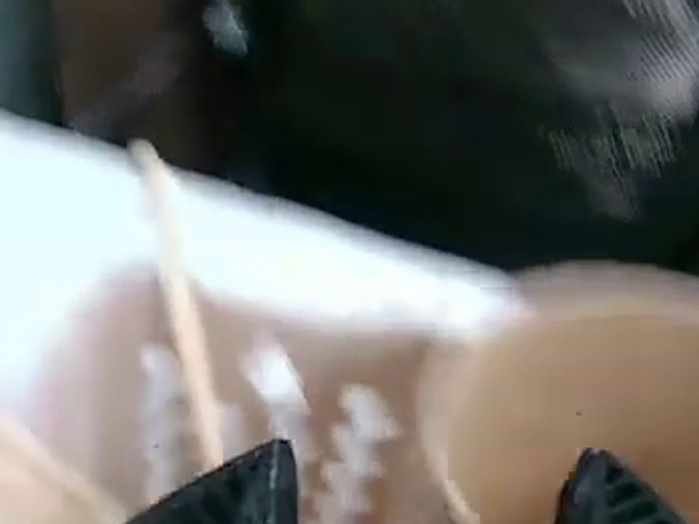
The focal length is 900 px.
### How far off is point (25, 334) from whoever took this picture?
14.9 inches

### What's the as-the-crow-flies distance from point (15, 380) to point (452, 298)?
8.0 inches

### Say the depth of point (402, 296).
17.1 inches

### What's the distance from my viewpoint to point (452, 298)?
17.3 inches

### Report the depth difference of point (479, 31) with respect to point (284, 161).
-4.1 inches

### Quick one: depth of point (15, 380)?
14.1 inches

